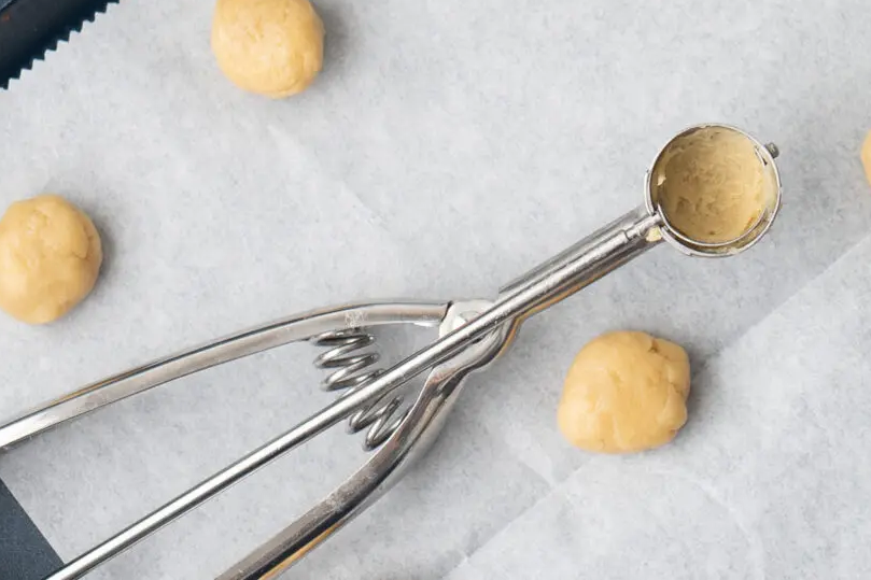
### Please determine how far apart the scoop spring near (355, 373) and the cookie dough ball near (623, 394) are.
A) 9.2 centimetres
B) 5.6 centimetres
B

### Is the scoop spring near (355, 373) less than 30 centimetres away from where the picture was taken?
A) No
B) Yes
A

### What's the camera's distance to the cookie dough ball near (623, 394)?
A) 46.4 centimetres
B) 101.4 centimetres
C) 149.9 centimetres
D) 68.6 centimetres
A

